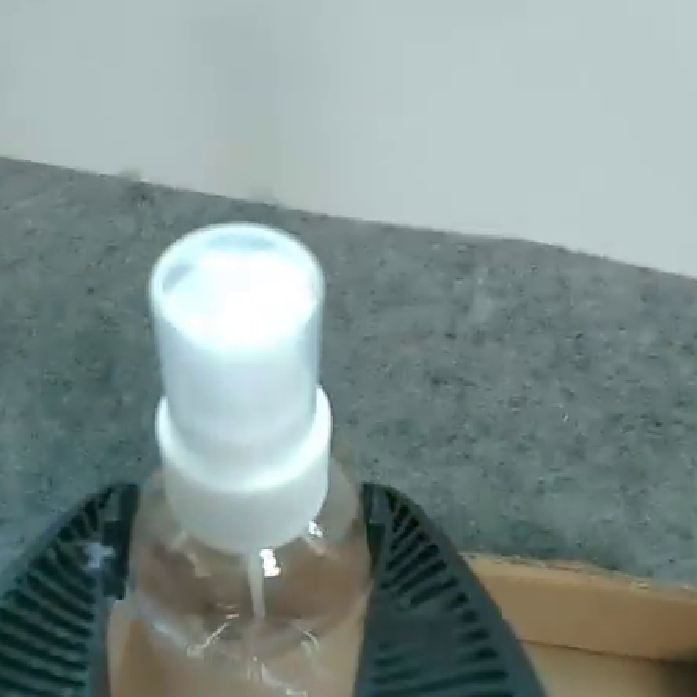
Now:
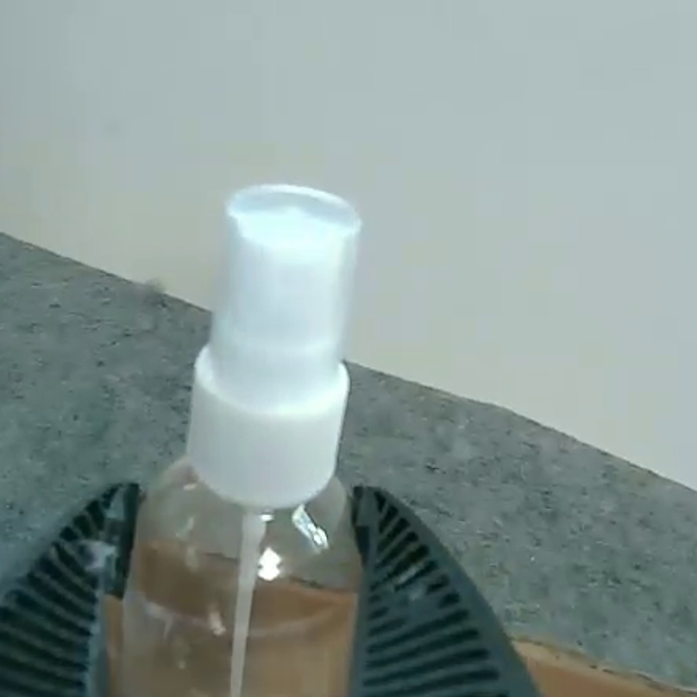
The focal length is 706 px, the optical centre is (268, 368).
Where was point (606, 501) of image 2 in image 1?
[645, 332]
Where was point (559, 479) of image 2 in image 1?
[593, 316]
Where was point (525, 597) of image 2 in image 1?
[559, 464]
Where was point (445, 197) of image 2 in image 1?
[421, 21]
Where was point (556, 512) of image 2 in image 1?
[590, 358]
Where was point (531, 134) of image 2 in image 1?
out of view
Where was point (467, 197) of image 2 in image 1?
[447, 17]
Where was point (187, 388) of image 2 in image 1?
hidden
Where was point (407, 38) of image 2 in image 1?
out of view
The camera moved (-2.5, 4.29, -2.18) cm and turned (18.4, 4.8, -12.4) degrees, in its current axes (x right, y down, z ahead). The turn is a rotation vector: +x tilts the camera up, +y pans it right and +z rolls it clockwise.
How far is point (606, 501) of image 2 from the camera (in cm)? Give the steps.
In image 1: (645, 332)
Lens distortion: small
Corrected for the turn = (645, 332) rotated by (-18.4, -4.8, 12.4) degrees = (564, 637)
Parallax in y = 637 − 501 = 136 px
Pixels from centre = 637 − 368 = 269 px
Depth = (focal length × move down − pixels from centre × move ahead) / parallax = (706 × 4.29 − 269 × (-2.18)) / 136 = (3028.74 − (-586.42)) / 136 = 3615.16 / 136 = 26.6 cm
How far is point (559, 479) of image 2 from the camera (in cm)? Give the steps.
In image 1: (593, 316)
Lens distortion: small
Corrected for the turn = (593, 316) rotated by (-18.4, -4.8, 12.4) degrees = (515, 609)
Parallax in y = 609 − 479 = 130 px
Pixels from centre = 609 − 368 = 241 px
Depth = (focal length × move down − pixels from centre × move ahead) / parallax = (706 × 4.29 − 241 × (-2.18)) / 130 = (3028.74 − (-525.38)) / 130 = 3554.12 / 130 = 27.3 cm
